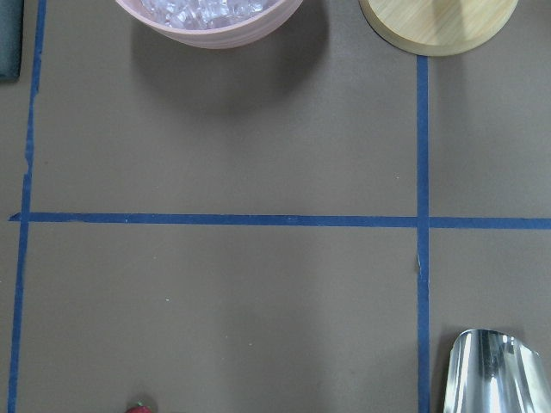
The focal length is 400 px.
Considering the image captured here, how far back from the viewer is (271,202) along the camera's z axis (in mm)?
387

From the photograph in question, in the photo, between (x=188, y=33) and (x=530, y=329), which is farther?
(x=530, y=329)

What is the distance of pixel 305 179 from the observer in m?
0.385

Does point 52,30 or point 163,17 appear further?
point 52,30

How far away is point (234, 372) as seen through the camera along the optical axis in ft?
1.242

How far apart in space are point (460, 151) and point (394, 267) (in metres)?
0.123

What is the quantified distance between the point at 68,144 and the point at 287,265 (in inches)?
10.29

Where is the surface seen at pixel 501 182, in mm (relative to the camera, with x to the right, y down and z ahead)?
(206, -21, 364)

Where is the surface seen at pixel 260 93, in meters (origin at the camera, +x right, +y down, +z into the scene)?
(-0.016, -0.112, 0.398)

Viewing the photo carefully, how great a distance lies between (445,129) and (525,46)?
10.8 centimetres

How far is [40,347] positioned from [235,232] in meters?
0.232

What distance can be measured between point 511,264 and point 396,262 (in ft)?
0.331

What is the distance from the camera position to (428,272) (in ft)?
1.198

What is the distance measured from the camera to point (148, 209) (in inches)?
15.81

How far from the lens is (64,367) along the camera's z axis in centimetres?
39.8

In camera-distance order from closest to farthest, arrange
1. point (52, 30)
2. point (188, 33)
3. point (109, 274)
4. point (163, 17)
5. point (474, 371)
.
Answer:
point (188, 33) → point (474, 371) → point (163, 17) → point (109, 274) → point (52, 30)

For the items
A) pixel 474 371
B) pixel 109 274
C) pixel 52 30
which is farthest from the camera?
pixel 52 30

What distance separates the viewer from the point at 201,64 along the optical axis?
0.408 metres

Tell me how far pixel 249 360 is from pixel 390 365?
13.1 cm

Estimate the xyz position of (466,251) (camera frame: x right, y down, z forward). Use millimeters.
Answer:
(173, 42, 363)

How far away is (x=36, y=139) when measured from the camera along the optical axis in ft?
1.386

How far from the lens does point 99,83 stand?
0.419m

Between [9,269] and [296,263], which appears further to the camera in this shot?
[9,269]
